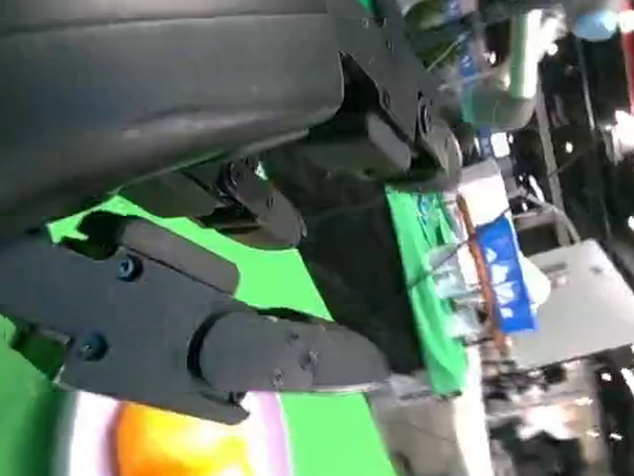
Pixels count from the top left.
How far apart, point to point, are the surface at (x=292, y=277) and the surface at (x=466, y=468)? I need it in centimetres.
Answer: 80.9
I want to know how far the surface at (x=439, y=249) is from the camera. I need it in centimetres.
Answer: 100.6
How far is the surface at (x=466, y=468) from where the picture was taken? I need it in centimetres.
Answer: 113.3
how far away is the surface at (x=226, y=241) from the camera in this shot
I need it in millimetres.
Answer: 444
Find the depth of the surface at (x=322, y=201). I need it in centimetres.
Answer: 97.0
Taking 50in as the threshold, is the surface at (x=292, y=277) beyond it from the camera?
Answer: no
